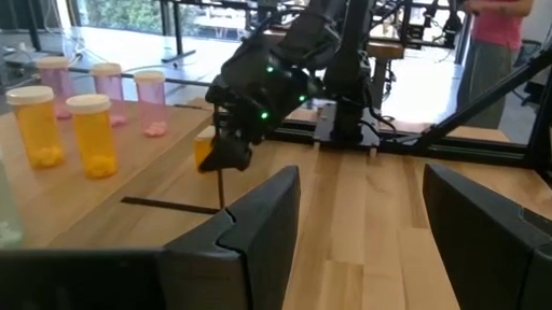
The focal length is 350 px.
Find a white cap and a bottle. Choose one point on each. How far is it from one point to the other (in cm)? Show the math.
White cap: pixel (27, 95), depth ≈ 25.2 cm
Bottle: pixel (86, 106), depth ≈ 24.3 cm
Offset in the image plane ≈ 5.1 cm
Depth offset = 25.2 − 24.3 = 0.9 cm
Total distance = √(offset in the image plane² + depth offset²) = √(5.1² + 0.9²) = 5.2 cm
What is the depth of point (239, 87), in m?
0.449
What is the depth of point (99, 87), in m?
0.336
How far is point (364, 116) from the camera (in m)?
0.741
